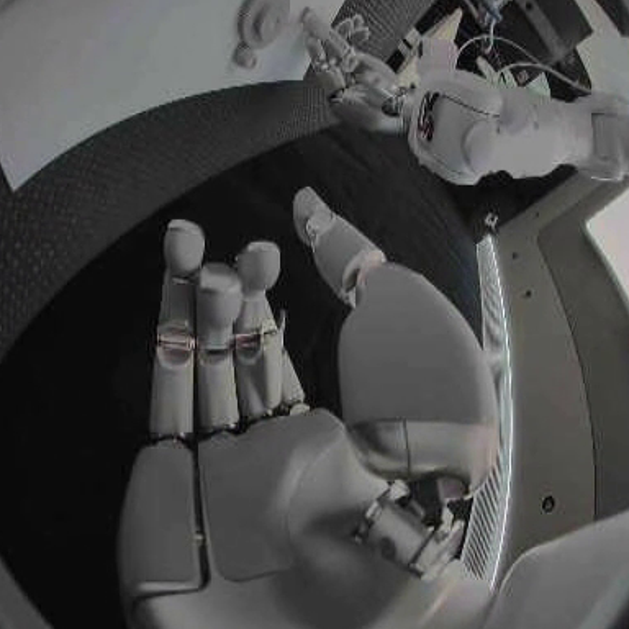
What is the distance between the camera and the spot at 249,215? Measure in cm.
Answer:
67.7 centimetres
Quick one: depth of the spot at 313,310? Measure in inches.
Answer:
29.4 inches
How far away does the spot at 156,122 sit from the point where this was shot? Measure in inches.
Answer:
5.6 inches
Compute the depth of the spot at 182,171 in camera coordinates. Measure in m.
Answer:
0.229 metres
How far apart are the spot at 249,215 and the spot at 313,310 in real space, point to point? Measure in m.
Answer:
0.334 metres
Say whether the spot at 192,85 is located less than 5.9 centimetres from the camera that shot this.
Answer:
no
